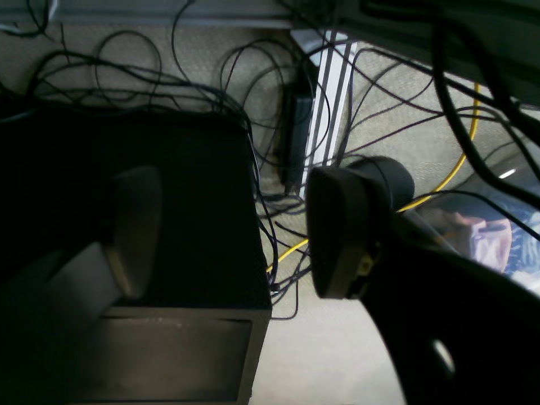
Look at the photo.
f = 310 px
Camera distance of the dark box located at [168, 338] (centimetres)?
25.9 cm
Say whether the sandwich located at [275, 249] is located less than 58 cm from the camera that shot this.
can't see any sandwich
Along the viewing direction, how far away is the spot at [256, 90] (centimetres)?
62.6 cm
